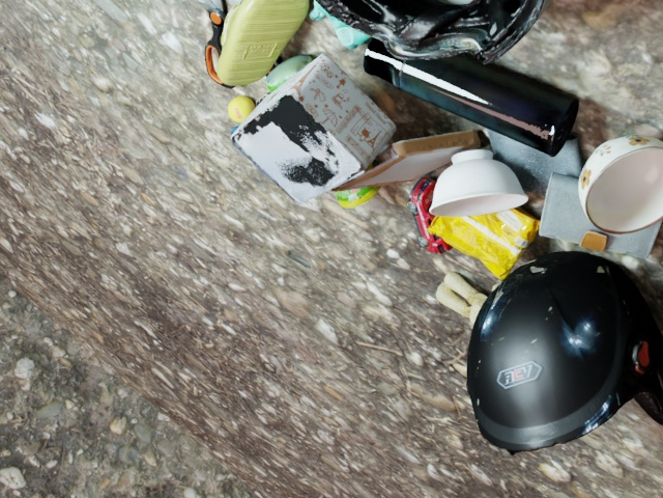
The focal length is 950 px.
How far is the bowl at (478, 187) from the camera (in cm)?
114.0
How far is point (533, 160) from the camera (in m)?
1.111
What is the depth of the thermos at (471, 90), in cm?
105.7
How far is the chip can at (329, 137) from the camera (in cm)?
128.9
